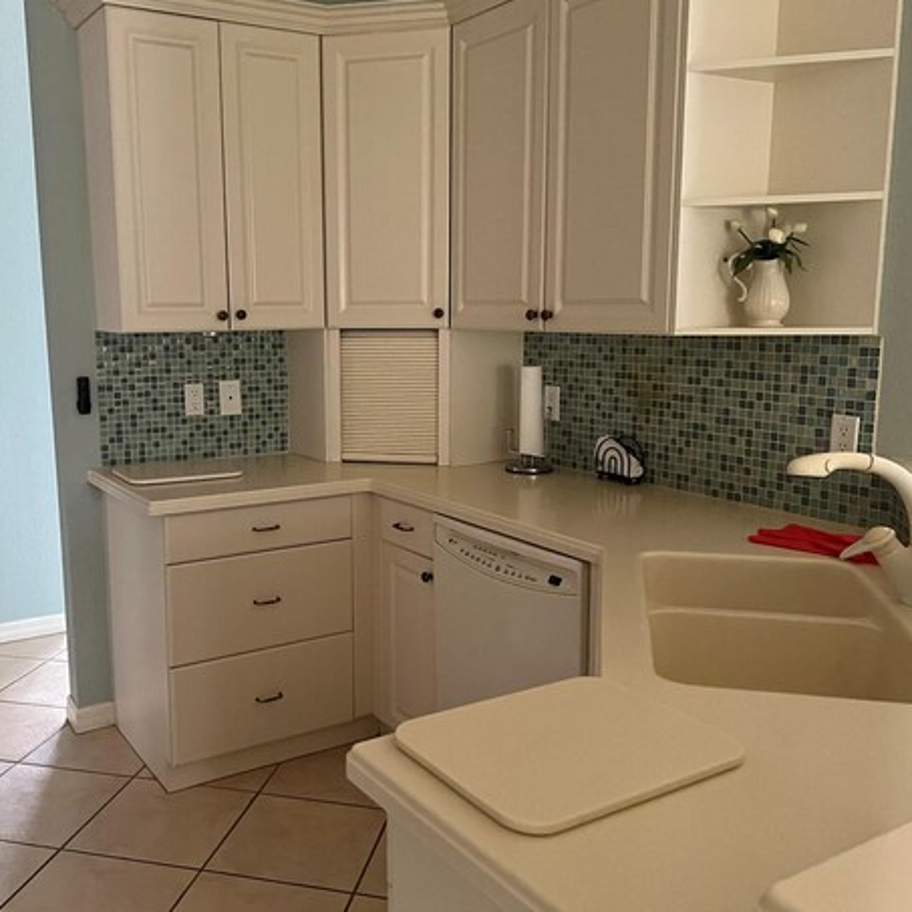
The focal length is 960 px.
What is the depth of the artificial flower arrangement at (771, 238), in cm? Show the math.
Edges: (727, 227), (807, 227)
Real size ≈ 19.2 cm
Apparent size = 807 - 727 = 80 px
Distance from the camera = focal length * real size / apparent size = 960 * 19.2 / 80 = 230.4 cm
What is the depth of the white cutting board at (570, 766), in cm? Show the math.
Edges: (395, 731), (743, 760)
Real size ≈ 38.6 cm
Apparent size = sqrt((743 - 395)^2 + (760 - 731)^2) = 349 px
Distance from the camera = focal length * real size / apparent size = 960 * 38.6 / 349 = 106.2 cm
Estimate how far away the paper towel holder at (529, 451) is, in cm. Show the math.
Edges: (529, 422), (529, 476)
Real size ≈ 16.8 cm
Apparent size = 476 - 422 = 54 px
Distance from the camera = focal length * real size / apparent size = 960 * 16.8 / 54 = 298.7 cm
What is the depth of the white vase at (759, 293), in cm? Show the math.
Edges: (762, 260), (762, 328)
Real size ≈ 16.1 cm
Apparent size = 328 - 260 = 68 px
Distance from the camera = focal length * real size / apparent size = 960 * 16.1 / 68 = 227.3 cm
